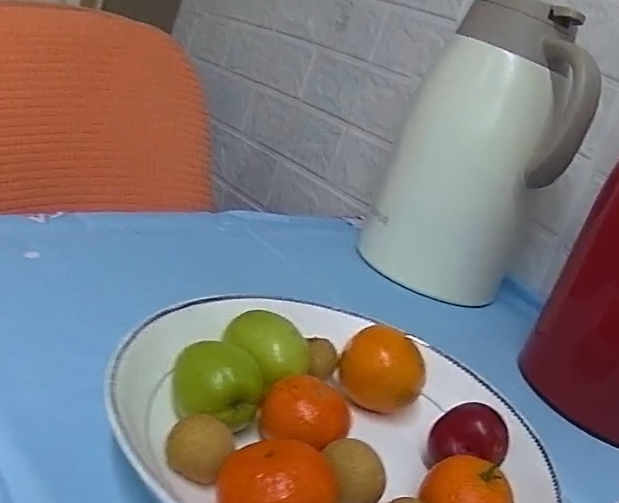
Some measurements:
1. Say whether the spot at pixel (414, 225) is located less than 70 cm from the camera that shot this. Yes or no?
yes
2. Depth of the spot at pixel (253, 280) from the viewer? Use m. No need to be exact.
Around 0.45 m.
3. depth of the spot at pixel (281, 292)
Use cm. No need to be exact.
45 cm, roughly.
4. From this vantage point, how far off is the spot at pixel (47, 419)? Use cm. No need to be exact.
Around 26 cm.
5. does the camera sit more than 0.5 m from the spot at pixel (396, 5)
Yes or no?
yes
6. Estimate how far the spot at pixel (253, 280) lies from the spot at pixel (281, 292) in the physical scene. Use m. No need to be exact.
roughly 0.02 m
